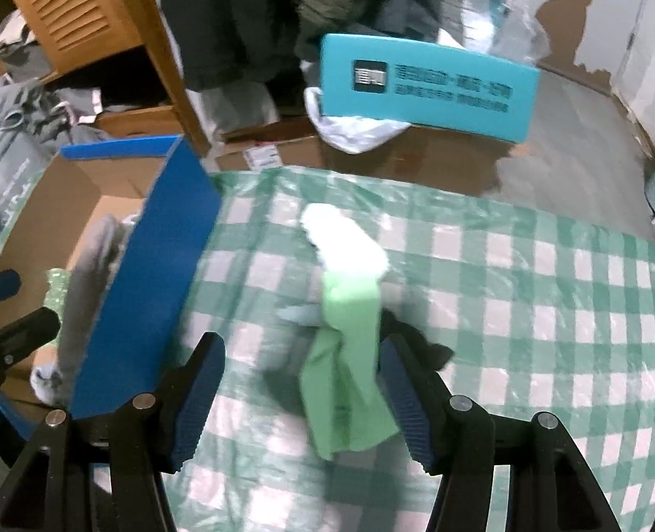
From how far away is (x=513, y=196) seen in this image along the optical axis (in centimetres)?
76.5

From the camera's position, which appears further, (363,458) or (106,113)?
(106,113)

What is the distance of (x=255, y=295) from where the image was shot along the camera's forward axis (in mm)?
286

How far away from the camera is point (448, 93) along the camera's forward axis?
1.334 ft

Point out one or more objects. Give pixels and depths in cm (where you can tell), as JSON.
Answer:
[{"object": "light green cloth", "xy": [346, 381]}, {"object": "white sock", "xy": [346, 237], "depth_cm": 27.5}]

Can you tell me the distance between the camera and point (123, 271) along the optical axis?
201 millimetres

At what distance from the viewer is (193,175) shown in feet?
0.913

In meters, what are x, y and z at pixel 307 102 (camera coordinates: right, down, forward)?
(-0.030, -0.271, 0.478)

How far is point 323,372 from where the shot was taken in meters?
0.261

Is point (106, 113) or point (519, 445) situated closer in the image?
point (519, 445)

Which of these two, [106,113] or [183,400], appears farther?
[106,113]

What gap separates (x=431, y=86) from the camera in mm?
402

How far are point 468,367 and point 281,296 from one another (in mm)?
188

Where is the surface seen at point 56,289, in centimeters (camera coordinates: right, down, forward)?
(-34.3, 3.3, 29.6)

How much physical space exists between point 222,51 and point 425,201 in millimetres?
447

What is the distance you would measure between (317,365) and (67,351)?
22.9cm

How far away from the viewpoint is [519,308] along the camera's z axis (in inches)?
11.00

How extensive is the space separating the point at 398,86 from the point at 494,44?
0.190 metres
